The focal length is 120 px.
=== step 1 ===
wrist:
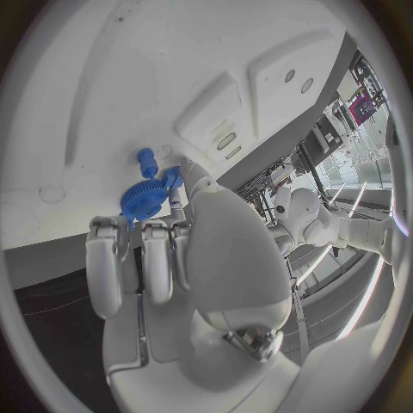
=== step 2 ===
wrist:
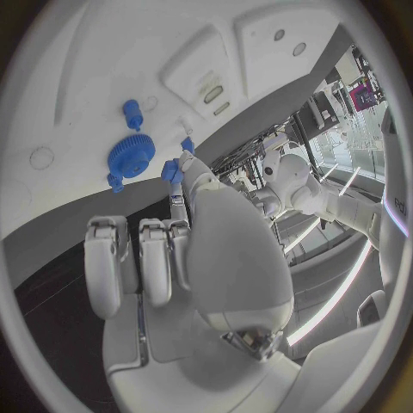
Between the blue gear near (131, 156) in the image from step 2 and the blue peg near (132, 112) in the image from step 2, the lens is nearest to the blue peg.
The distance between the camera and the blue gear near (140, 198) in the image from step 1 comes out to 115 mm.
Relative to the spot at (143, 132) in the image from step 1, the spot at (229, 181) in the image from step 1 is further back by 257 mm.
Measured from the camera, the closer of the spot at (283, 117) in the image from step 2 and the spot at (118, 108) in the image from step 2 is the spot at (118, 108) in the image from step 2.
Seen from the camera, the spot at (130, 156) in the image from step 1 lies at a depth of 78 mm.
